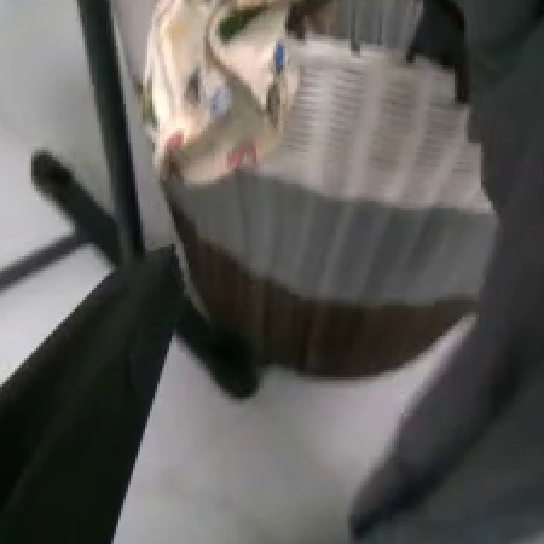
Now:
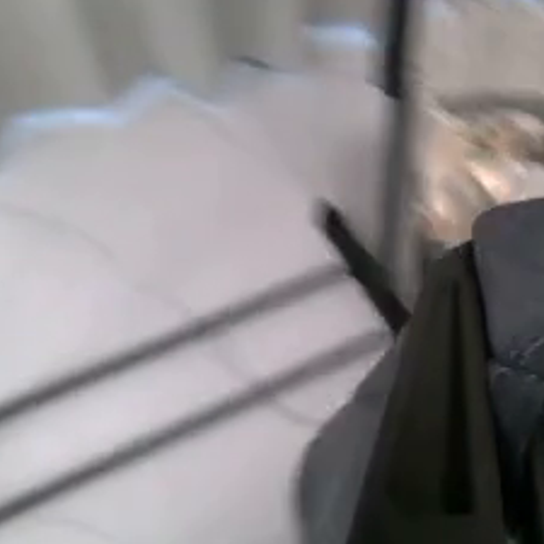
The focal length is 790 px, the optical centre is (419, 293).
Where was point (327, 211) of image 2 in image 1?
[50, 164]
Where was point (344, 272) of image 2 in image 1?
[77, 238]
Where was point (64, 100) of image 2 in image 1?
out of view
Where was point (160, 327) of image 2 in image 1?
out of view
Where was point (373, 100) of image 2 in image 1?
hidden
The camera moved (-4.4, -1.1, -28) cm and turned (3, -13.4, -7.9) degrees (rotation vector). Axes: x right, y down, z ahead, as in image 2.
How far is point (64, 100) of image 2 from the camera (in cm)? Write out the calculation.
Match in image 1: out of view, so can't triangulate
Estimated depth ≈ 138.7 cm
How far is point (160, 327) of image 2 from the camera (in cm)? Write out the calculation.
Match in image 1: out of view, so can't triangulate
Estimated depth ≈ 120.3 cm
